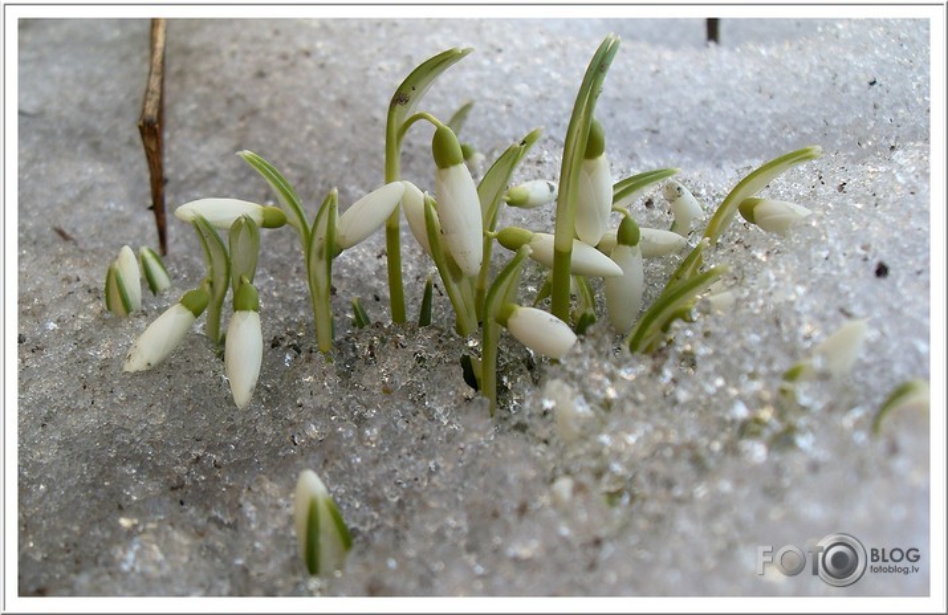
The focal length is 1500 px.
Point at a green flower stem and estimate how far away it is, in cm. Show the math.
Location: (573, 172)
Edges: (552, 310), (610, 35)
Apparent span = sqrt((610 - 552)^2 + (310 - 35)^2) = 281 px
Actual span: about 4.3 cm
Depth = focal length * actual span / apparent span = 1500 * 4.3 / 281 = 23.0 cm
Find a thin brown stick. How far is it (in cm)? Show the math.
Location: (154, 127)
Edges: (154, 19), (162, 252)
Apparent span = sqrt((162 - 154)^2 + (252 - 19)^2) = 233 px
Actual span: about 4.9 cm
Depth = focal length * actual span / apparent span = 1500 * 4.9 / 233 = 31.5 cm
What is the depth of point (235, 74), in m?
0.373
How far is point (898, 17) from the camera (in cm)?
32.3
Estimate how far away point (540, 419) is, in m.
0.230
